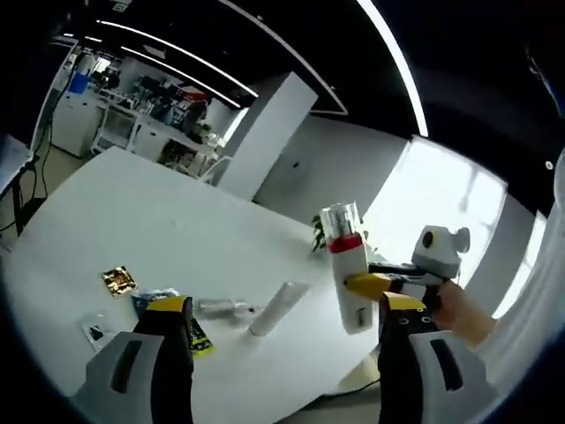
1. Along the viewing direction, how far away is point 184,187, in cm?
Approx. 85.4 cm
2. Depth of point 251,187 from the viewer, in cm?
Approx. 316.8 cm
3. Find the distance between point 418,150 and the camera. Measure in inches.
Approx. 85.8 in
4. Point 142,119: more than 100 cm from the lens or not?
Yes
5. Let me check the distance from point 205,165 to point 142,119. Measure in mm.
Approx. 1579 mm
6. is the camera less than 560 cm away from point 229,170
Yes
